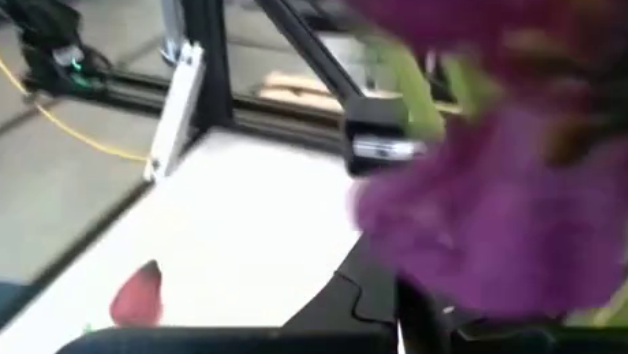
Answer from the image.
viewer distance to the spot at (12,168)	1787 mm
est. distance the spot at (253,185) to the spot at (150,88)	250 mm
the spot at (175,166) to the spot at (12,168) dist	1632 mm
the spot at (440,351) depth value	66 mm
